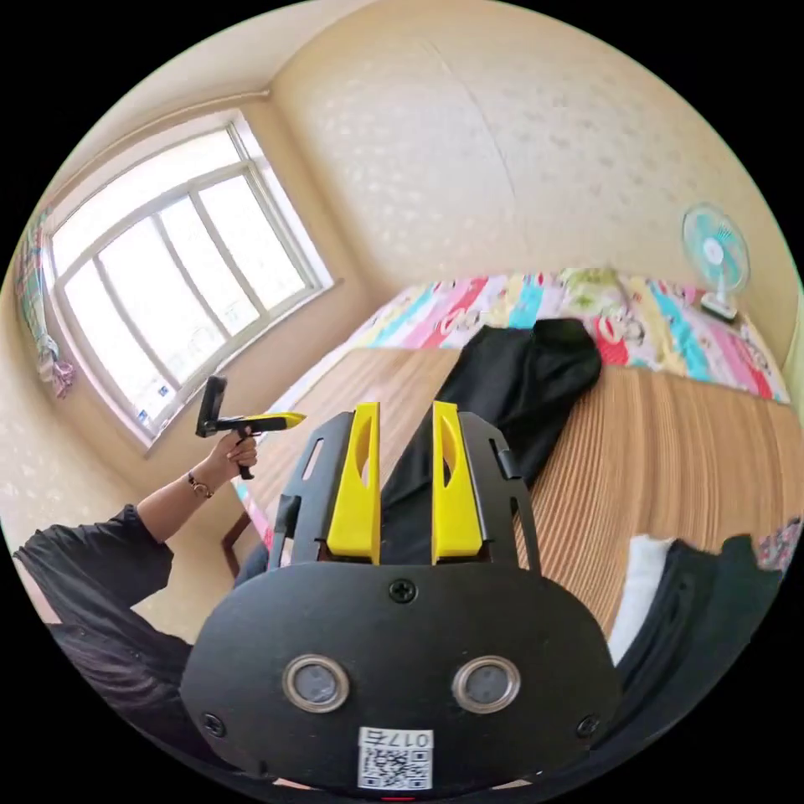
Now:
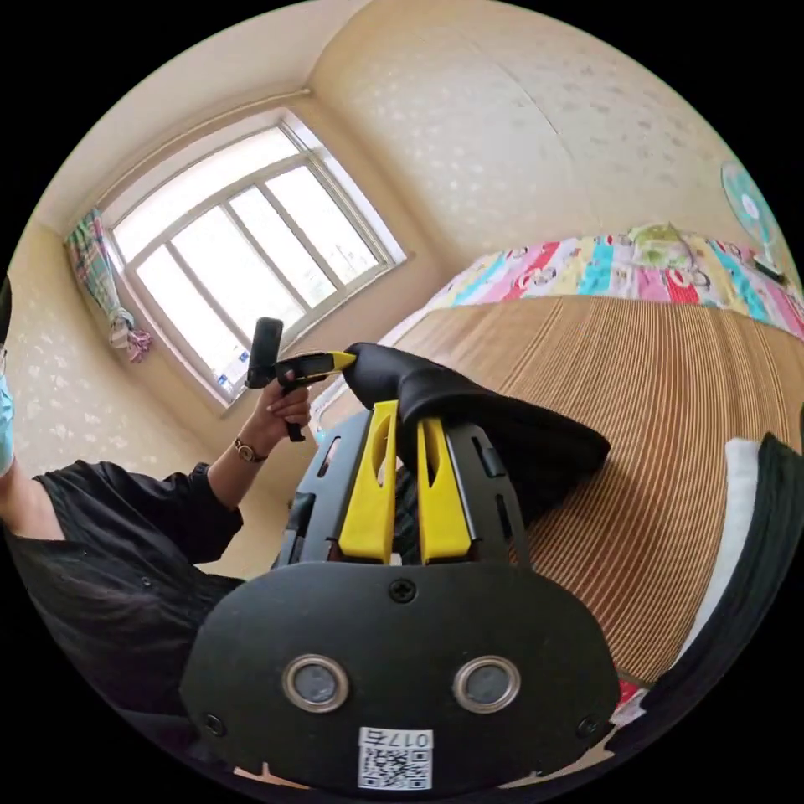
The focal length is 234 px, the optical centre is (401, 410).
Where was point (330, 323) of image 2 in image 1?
[251, 354]
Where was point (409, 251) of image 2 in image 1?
[337, 277]
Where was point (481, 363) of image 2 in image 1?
[395, 425]
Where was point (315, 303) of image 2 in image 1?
[236, 330]
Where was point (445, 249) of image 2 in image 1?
[373, 277]
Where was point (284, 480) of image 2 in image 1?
[216, 519]
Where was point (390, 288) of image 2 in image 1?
[315, 315]
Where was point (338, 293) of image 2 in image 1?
[261, 319]
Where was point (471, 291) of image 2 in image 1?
[394, 330]
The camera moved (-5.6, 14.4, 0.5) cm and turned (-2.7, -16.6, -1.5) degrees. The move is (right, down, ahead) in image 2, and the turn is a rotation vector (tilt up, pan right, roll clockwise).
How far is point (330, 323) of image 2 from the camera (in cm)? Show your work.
In image 1: (251, 354)
Lens distortion: too large to triangulate
Estimated depth ≈ 152.4 cm
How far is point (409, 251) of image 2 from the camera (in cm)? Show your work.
In image 1: (337, 277)
Lens distortion: too large to triangulate
Estimated depth ≈ 158.5 cm
